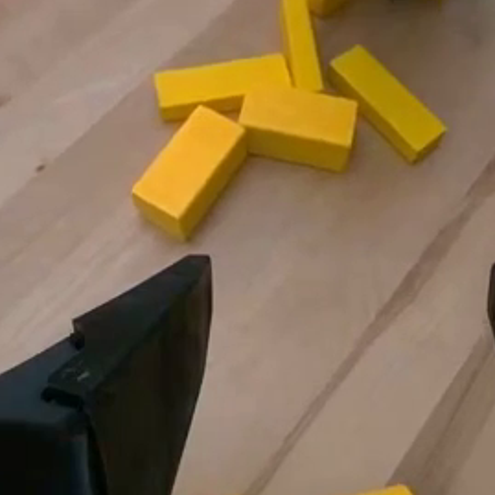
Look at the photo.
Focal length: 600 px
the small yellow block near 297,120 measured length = 0.060 meters.
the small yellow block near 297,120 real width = 0.037 meters.
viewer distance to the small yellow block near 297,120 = 0.311 meters.
